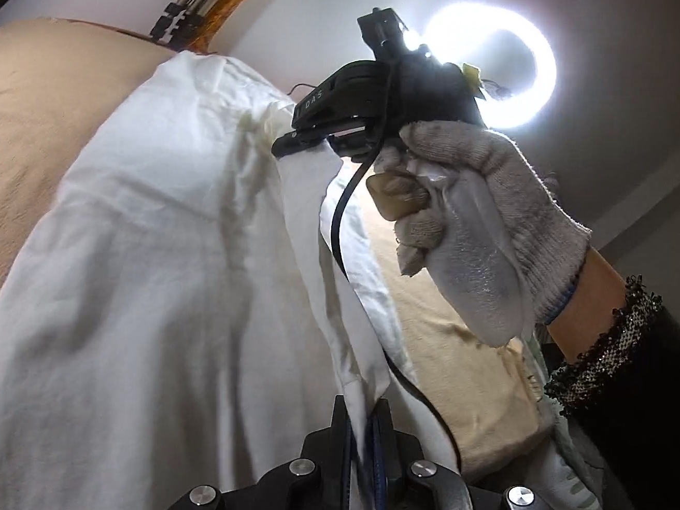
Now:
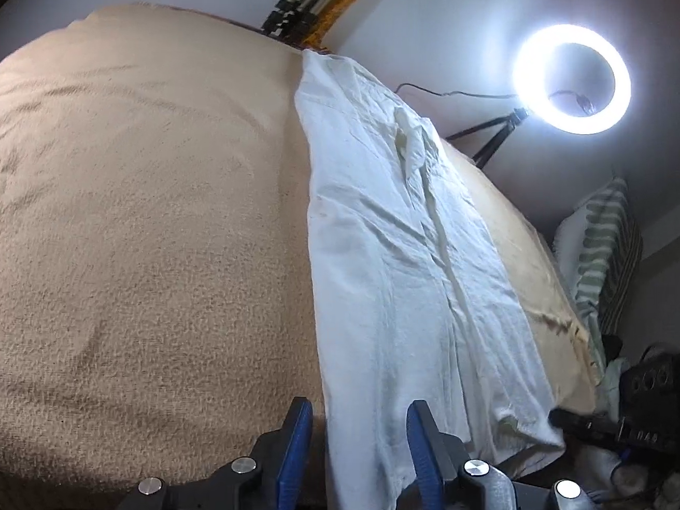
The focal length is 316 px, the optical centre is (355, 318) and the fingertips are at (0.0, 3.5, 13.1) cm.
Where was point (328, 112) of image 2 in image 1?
[155, 100]
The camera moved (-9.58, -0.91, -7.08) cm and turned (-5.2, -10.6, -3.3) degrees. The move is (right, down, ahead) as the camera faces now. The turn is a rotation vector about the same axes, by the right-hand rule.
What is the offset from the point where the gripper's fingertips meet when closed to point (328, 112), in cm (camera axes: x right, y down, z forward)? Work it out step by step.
Same point in image 1: (155, 100)
Lens distortion: too large to triangulate
Depth ≈ 25.8 cm
Right of the camera ≈ -2.6 cm
Down from the camera ≈ -19.9 cm
From the fingertips = (right, down, depth) - fingertips = (-2.6, -19.9, 25.8) - (0.0, 3.5, 13.1) = (-2.6, -23.4, 12.7) cm
Would the fingertips close on that exact spot? no
